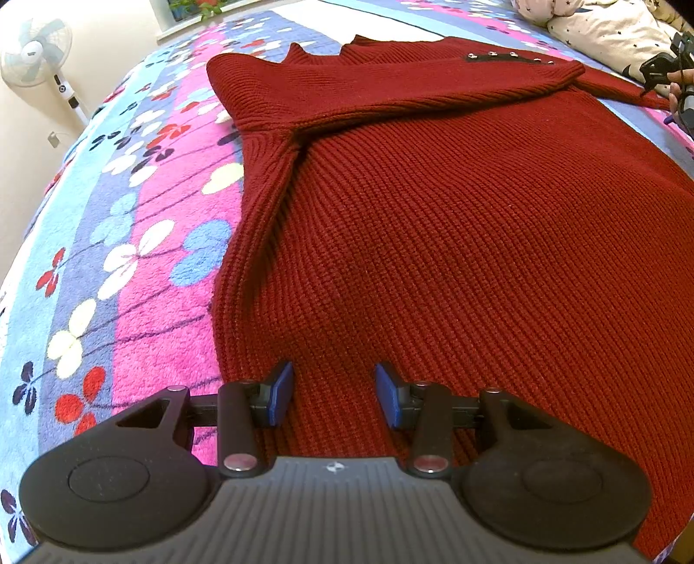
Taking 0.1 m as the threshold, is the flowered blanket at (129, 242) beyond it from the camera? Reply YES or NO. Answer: YES
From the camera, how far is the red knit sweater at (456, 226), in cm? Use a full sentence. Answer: Seen from the camera, the red knit sweater at (456, 226) lies at a depth of 16.9 cm.
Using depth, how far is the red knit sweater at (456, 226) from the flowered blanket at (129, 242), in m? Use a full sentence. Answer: In the real scene, the red knit sweater at (456, 226) and the flowered blanket at (129, 242) are separated by 0.262 m, point to point.
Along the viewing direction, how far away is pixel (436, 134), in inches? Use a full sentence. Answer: Along the camera's viewing axis, pixel (436, 134) is 8.9 in out.
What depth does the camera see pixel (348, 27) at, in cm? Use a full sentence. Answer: The depth of pixel (348, 27) is 55.4 cm.
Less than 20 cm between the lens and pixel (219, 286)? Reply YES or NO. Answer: YES
